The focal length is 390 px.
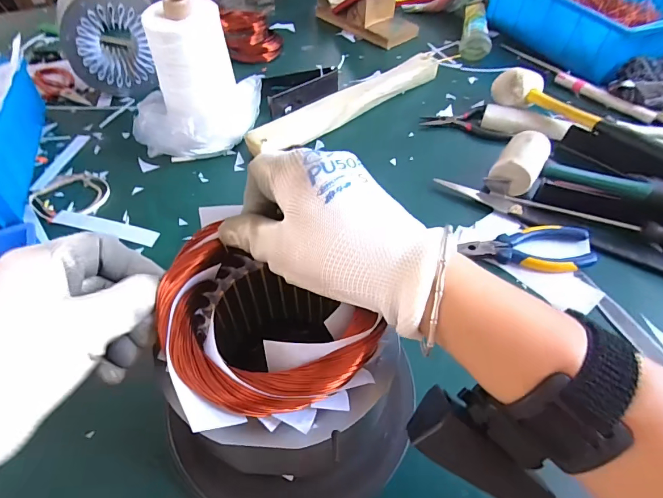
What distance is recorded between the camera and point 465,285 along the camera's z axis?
0.565 feet

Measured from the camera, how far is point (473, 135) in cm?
55.0

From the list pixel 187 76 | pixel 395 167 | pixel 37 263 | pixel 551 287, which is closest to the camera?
pixel 37 263

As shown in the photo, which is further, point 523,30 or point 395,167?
point 523,30

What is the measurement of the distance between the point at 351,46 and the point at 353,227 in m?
0.69

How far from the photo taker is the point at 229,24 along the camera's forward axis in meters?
0.76

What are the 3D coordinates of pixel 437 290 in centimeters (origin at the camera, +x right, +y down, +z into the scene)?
(4.5, 1.7, 17.2)

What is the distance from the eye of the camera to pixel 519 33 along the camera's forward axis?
72.1 centimetres

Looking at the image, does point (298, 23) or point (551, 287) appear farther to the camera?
point (298, 23)

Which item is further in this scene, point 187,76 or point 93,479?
point 187,76

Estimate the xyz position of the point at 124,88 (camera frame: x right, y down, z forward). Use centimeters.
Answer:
(-33.4, -25.8, 61.4)

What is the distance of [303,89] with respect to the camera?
1.944ft

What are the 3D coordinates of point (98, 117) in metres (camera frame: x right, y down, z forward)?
(-0.365, -0.206, 0.594)

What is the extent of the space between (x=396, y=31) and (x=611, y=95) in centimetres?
36.1

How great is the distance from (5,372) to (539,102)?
2.059 feet

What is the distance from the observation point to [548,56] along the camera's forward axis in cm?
68.0

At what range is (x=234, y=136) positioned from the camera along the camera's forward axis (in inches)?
19.91

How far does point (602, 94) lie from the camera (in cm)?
59.8

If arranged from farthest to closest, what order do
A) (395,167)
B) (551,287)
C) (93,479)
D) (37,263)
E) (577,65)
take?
(577,65)
(395,167)
(551,287)
(93,479)
(37,263)

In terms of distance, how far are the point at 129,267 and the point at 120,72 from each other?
1.714 feet

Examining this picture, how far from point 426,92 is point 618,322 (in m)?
0.41

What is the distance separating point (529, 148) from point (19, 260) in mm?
488

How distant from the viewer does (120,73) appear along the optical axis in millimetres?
598
